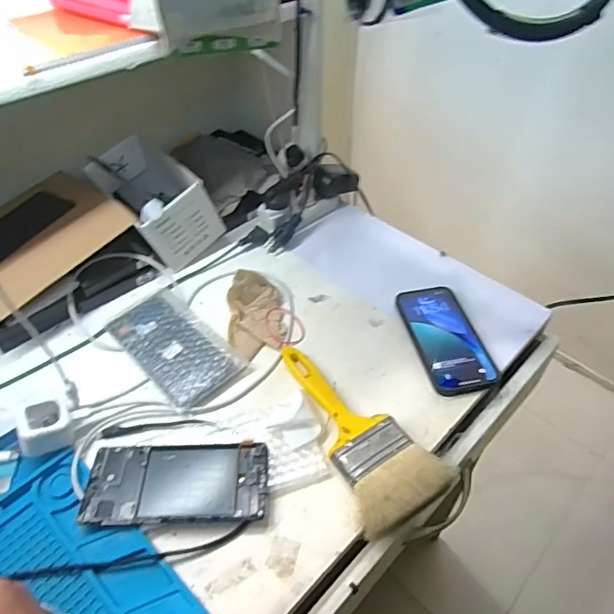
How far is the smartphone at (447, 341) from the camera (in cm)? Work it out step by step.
Opposite edges: (424, 289), (472, 392)
Actual size across the line of sight ≈ 13.4 cm
Apparent size = sqrt((472 - 424)^2 + (392 - 289)^2) = 114 px
Focal length ≈ 490 px
Distance = focal length * actual size / apparent size = 490 * 13.4 / 114 = 57.6 cm
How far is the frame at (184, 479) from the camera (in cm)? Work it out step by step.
Opposite edges: (84, 489), (267, 485)
Actual size across the line of sight ≈ 16.8 cm
Apparent size = sqrt((267 - 84)^2 + (489 - 485)^2) = 183 px
Distance = focal length * actual size / apparent size = 490 * 16.8 / 183 = 45.0 cm
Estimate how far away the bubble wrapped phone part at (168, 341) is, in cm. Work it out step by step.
Opposite edges: (136, 304), (219, 395)
Actual size across the line of sight ≈ 14.1 cm
Apparent size = sqrt((219 - 136)^2 + (395 - 304)^2) = 123 px
Distance = focal length * actual size / apparent size = 490 * 14.1 / 123 = 56.2 cm
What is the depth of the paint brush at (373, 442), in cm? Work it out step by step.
Opposite edges: (287, 346), (377, 539)
Actual size across the line of sight ≈ 21.1 cm
Apparent size = sqrt((377 - 287)^2 + (539 - 346)^2) = 213 px
Distance = focal length * actual size / apparent size = 490 * 21.1 / 213 = 48.5 cm
